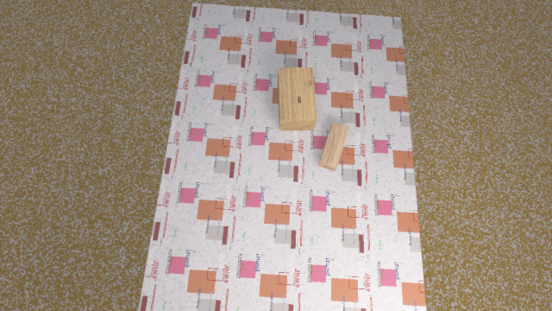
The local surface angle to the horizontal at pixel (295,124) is 90°.
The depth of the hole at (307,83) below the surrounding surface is 0.2 in.
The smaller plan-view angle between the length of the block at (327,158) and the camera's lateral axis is 70°.
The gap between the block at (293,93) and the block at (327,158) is 1.8 in.
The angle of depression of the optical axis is 71°.
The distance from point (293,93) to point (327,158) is 8.3 in.
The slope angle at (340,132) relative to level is 0°.
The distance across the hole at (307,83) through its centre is 0.9 in.
